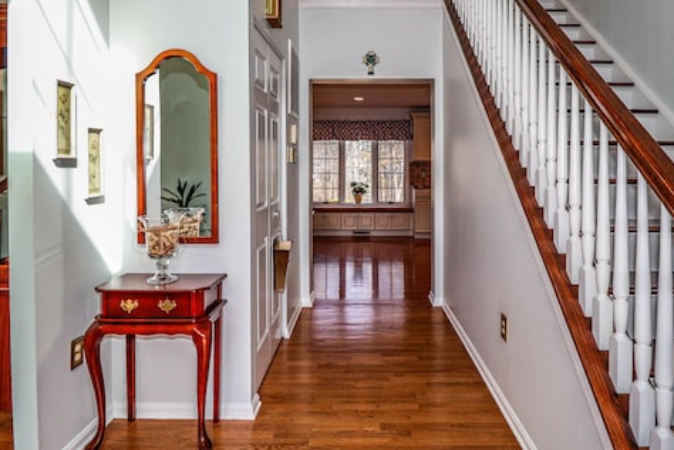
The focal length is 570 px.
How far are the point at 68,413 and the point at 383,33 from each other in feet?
13.2

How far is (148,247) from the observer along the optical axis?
2705 millimetres

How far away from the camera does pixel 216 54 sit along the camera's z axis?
2864mm

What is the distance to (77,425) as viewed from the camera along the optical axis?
2.67 metres

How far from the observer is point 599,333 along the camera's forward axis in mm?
1820

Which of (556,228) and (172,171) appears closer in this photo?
(556,228)

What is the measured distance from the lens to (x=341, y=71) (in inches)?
207

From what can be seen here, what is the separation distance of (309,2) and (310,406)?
3.71 metres

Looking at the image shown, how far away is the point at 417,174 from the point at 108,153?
7.80 meters

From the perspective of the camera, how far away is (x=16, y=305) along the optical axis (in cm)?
232

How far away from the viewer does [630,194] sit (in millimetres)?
2752

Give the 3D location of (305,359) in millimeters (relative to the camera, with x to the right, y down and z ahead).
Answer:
(-211, 894, 3849)

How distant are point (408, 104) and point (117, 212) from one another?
7.82m

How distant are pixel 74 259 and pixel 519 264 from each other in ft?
6.65

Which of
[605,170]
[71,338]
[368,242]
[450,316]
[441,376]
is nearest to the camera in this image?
[605,170]

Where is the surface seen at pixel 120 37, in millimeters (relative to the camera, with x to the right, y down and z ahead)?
(-1098, -950, 2866)

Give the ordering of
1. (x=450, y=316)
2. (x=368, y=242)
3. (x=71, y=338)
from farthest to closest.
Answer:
(x=368, y=242), (x=450, y=316), (x=71, y=338)

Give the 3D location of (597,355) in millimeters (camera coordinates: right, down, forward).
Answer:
(825, 410, 1790)

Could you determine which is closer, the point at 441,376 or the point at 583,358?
the point at 583,358

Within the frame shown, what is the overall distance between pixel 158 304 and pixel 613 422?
1.85 metres

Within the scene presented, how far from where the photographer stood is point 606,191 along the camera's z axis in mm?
1748

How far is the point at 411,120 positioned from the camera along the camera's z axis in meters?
10.4
